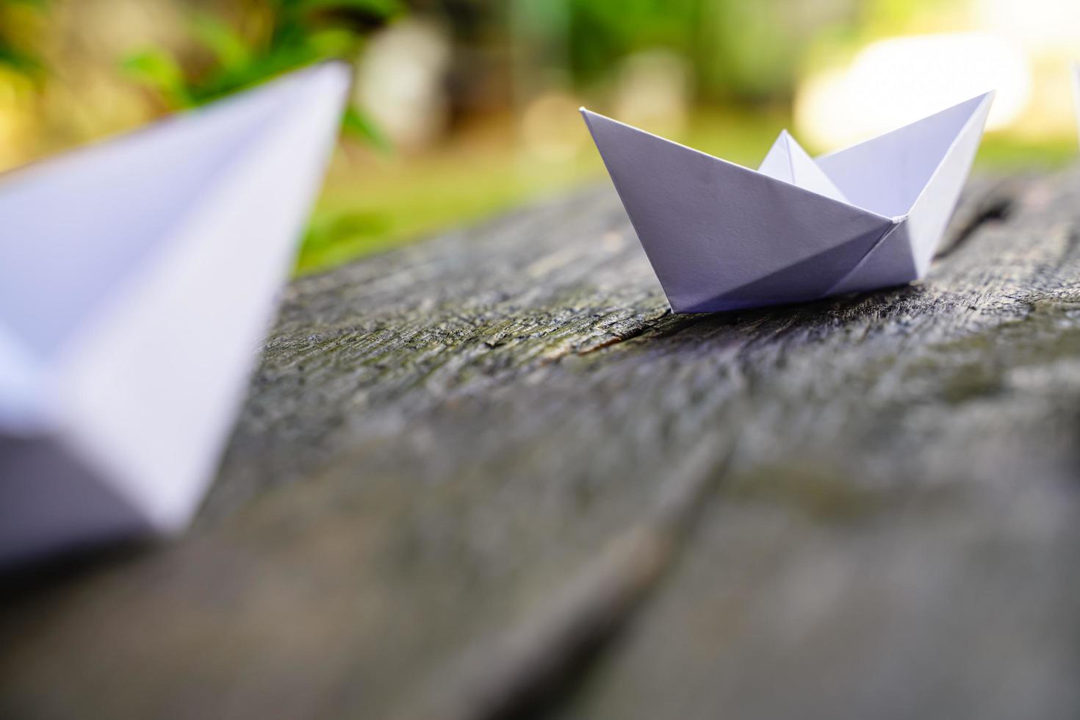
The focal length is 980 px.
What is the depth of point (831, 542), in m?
0.149
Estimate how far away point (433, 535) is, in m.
0.159
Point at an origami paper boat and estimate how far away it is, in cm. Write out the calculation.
Position in the image: (792, 209)
Edge pixels: (633, 222), (957, 197)
Apparent span = sqrt((957 - 633)^2 + (222 - 197)^2) = 325 px
True span ≈ 8.0 cm
Depth = focal length * true span / apparent span = 980 * 8.0 / 325 = 24.1 cm
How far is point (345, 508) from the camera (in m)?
0.167
